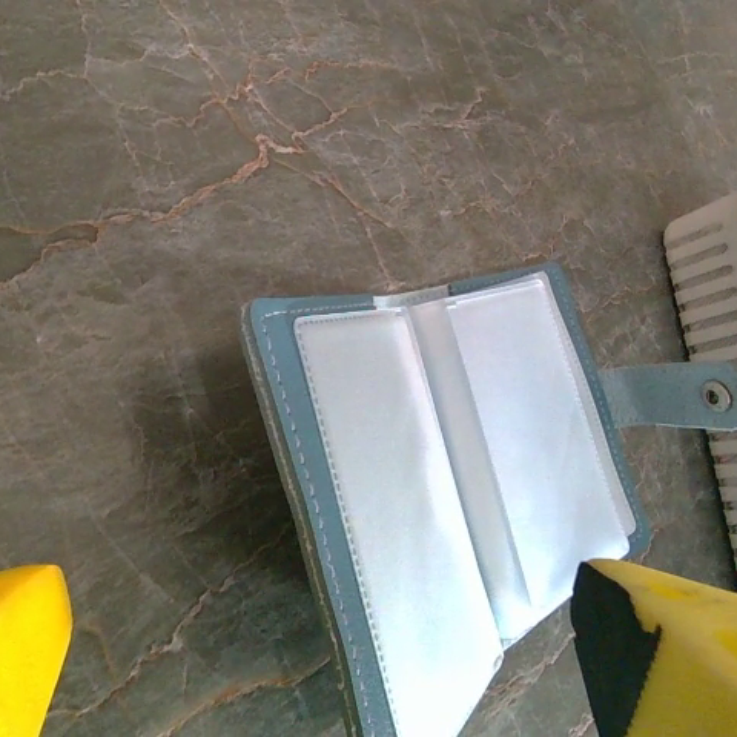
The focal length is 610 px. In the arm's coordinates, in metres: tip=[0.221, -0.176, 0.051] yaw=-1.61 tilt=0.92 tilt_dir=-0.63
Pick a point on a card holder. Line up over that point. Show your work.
Card holder: pixel (444, 436)
Where the gripper would land: (202, 579)
Offset right in the picture ~ 0.063 m
Offset up in the picture ~ 0.033 m
Picture right, in the arm's axes = (cos(yaw), sin(yaw)) = (cos(-1.61), sin(-1.61)) = (-0.039, -0.999)
Picture up, in the arm's axes = (-sin(yaw), cos(yaw)) = (0.999, -0.039)
Move = offset right * picture right + offset up * picture up = 0.063 * (-0.039, -0.999) + 0.033 * (0.999, -0.039) = (0.031, -0.064) m
Goal = tip + move = (0.221, -0.176) + (0.031, -0.064) = (0.252, -0.240) m
Length of the move = sqrt(0.031**2 + (-0.064)**2) = 0.071 m
Lined up before moving (within 0.02 m)? 0.071 >= 0.02, so no
